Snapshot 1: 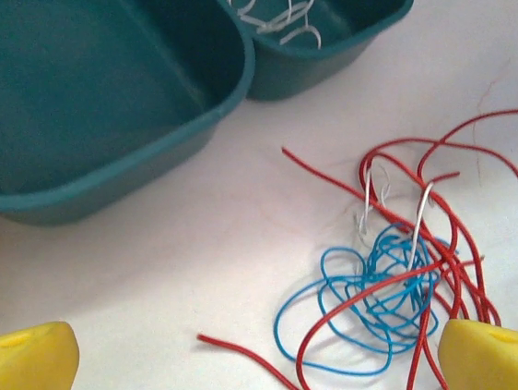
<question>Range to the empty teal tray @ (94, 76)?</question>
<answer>About 0.230 m.</answer>
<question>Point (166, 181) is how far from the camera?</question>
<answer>About 0.222 m.</answer>
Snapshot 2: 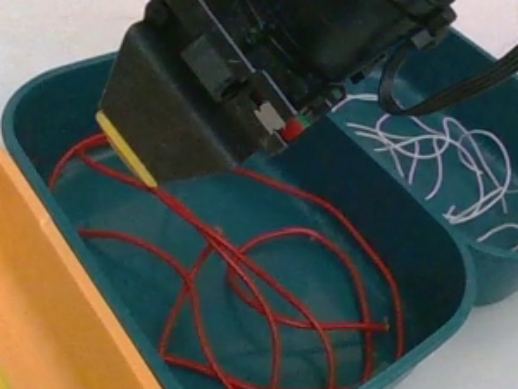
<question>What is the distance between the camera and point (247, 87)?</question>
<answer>About 0.211 m.</answer>
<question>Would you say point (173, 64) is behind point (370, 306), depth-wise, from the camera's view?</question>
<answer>No.</answer>
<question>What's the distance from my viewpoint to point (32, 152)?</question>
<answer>About 0.383 m.</answer>
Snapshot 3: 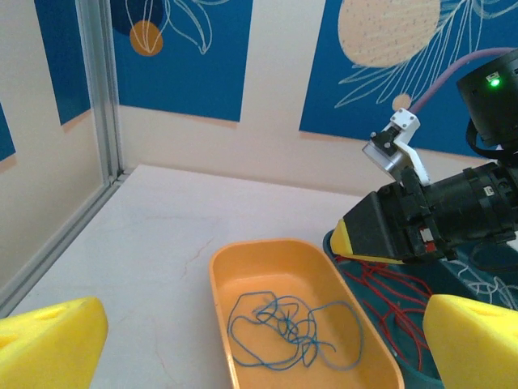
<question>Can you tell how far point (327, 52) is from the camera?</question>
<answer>About 0.580 m.</answer>
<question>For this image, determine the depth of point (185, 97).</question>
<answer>About 0.635 m.</answer>
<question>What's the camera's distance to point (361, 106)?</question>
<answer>About 0.628 m.</answer>
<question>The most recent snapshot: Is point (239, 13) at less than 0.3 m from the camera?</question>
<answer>No.</answer>
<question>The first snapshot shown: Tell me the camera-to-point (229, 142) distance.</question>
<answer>About 0.246 m.</answer>
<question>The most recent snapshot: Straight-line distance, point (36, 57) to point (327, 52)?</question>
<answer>About 0.465 m.</answer>
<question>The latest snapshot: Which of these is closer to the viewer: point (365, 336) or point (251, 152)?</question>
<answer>Point (365, 336).</answer>
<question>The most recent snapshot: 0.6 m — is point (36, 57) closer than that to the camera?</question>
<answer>Yes.</answer>
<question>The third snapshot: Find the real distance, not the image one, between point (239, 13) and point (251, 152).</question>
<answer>About 0.264 m.</answer>
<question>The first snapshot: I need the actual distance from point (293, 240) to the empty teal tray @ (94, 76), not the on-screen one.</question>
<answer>About 0.164 m.</answer>
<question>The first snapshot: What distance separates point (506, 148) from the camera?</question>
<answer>About 0.334 m.</answer>
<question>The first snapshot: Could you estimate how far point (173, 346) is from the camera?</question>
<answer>About 0.188 m.</answer>
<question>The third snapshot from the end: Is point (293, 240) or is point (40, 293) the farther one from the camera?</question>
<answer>Point (293, 240).</answer>
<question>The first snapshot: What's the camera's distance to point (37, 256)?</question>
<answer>About 0.184 m.</answer>
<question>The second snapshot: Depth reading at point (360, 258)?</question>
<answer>About 0.396 m.</answer>
